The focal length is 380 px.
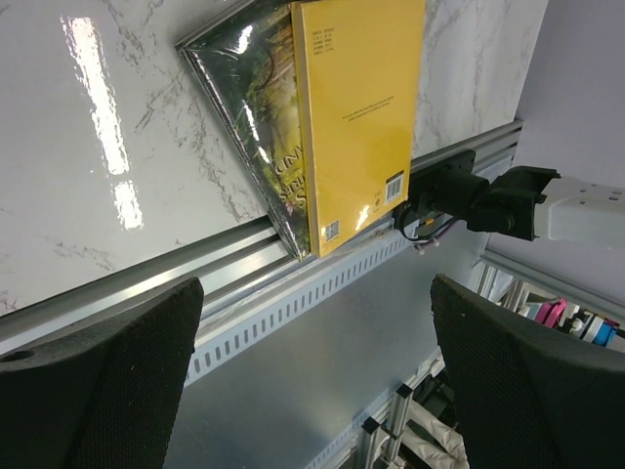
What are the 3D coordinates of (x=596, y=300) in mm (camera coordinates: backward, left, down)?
(-716, -527, 123)

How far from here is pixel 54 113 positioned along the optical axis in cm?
20.0

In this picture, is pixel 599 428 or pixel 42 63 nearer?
pixel 599 428

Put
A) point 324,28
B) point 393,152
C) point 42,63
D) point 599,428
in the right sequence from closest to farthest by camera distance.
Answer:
point 599,428 → point 42,63 → point 324,28 → point 393,152

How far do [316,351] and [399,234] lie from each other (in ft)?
0.63

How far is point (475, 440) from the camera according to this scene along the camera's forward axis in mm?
106

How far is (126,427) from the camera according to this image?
90 millimetres

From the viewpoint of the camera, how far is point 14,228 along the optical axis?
0.681 ft

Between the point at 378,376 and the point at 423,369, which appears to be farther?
the point at 423,369

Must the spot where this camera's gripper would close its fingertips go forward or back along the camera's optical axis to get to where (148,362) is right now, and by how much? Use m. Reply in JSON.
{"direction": "back", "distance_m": 0.047}

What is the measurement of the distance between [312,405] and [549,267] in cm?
55.8

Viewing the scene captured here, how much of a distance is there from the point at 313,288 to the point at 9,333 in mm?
274

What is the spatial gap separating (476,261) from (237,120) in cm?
71.8

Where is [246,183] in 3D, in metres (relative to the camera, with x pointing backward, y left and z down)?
(-0.310, 0.058, -0.043)

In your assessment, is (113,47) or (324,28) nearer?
(113,47)

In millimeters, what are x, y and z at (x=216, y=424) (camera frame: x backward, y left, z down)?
(-401, 107, 199)

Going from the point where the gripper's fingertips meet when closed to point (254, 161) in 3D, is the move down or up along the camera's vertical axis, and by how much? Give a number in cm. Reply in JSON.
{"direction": "up", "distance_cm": 7.4}

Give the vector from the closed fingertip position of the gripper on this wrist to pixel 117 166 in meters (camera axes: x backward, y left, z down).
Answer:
(-0.084, 0.122, -0.061)

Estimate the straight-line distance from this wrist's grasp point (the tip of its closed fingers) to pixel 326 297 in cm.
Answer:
31.4

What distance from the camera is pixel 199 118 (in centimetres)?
25.9

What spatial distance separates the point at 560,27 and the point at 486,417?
2.429 ft

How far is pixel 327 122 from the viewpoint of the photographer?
0.31 meters

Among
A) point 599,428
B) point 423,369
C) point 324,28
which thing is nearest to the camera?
point 599,428

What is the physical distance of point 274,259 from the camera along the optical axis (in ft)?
1.21

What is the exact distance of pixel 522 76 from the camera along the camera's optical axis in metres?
0.63

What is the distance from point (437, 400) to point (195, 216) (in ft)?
11.60

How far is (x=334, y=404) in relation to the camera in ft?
1.95
